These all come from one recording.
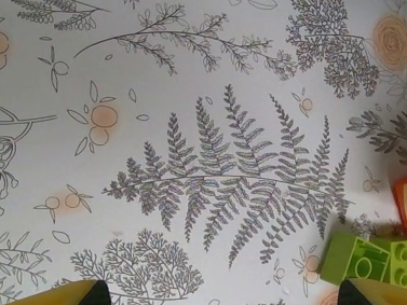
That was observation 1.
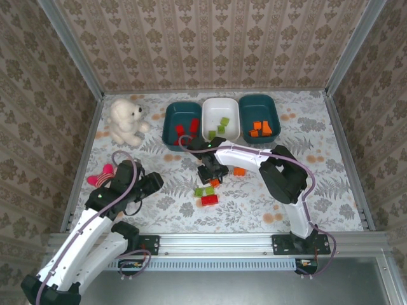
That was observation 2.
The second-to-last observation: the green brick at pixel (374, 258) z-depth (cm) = 26
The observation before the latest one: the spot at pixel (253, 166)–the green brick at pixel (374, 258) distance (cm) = 10
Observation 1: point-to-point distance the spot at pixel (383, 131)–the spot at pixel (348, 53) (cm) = 6
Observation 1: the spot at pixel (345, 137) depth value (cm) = 27
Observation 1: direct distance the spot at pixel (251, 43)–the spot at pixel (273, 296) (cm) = 15
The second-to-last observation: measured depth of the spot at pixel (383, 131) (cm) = 29
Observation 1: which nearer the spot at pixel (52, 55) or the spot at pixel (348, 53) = spot at pixel (52, 55)
